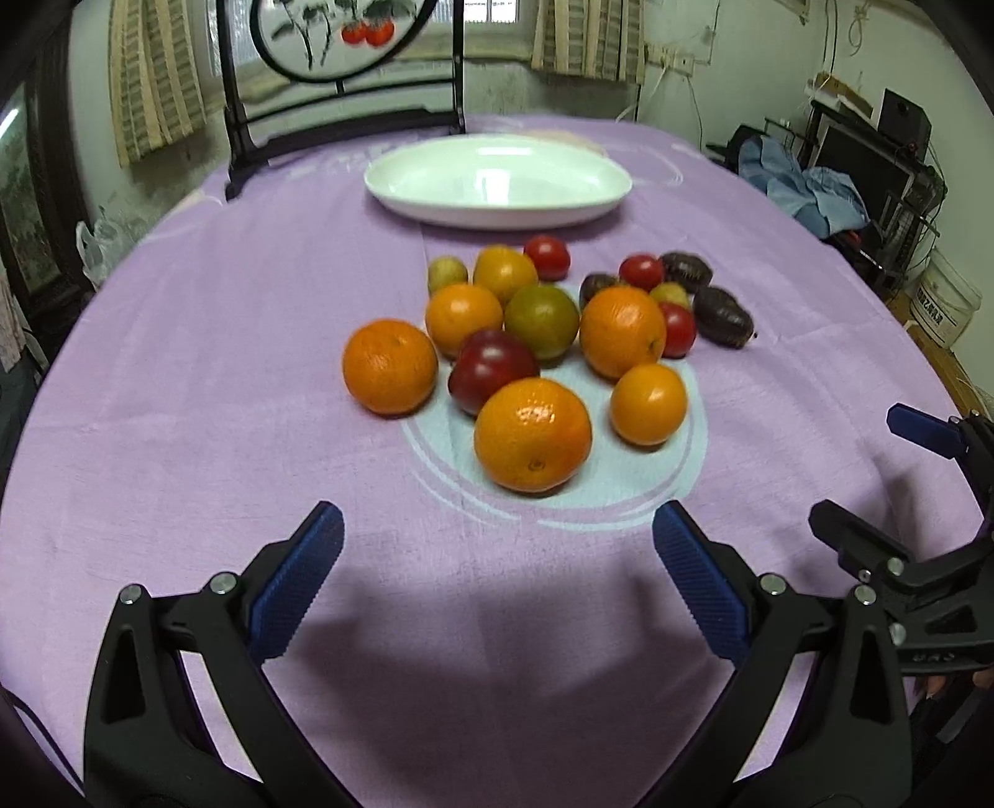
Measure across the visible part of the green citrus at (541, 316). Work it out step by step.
Physical size ≈ 3.8 cm
Endpoints: (515, 292), (572, 345)
Apparent size = √((572 - 515)² + (345 - 292)²) = 78 px
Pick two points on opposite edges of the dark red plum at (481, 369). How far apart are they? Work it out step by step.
Physical size ≈ 3.6 cm
Endpoints: (450, 391), (521, 344)
Apparent size = √((521 - 450)² + (391 - 344)²) = 85 px
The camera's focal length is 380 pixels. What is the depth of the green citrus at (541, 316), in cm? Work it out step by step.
Depth = focal length × physical size / apparent size = 380 × 3.8 / 78 = 18.5 cm
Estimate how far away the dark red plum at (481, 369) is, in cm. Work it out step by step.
Depth = focal length × physical size / apparent size = 380 × 3.6 / 85 = 16.1 cm
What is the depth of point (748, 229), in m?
0.327
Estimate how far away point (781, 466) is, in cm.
15.5
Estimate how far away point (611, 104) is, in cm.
93.5
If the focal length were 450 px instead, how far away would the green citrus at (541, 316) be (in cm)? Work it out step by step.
Depth = focal length × physical size / apparent size = 450 × 3.8 / 78 = 21.9 cm
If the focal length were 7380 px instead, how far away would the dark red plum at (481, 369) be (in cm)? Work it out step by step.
Depth = focal length × physical size / apparent size = 7380 × 3.6 / 85 = 312.6 cm
